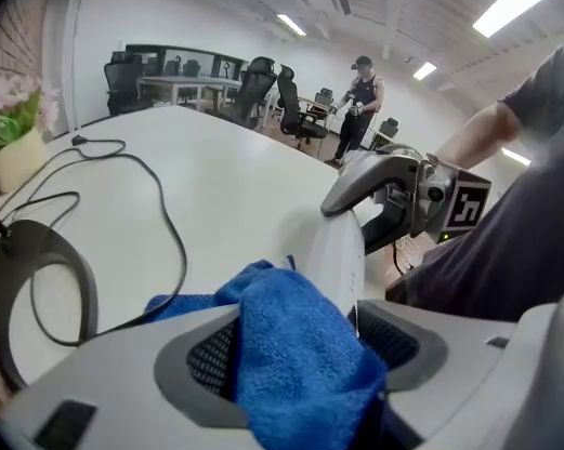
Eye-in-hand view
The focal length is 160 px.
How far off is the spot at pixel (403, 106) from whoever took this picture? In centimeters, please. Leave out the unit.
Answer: 282.4
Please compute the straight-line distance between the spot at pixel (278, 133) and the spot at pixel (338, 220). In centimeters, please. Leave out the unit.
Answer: 331.1
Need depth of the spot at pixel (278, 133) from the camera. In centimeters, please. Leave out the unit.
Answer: 293.2
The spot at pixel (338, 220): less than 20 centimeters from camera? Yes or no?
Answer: Yes.
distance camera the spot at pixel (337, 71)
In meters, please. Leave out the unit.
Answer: 3.097
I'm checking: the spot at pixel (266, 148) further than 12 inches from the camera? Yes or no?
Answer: Yes.
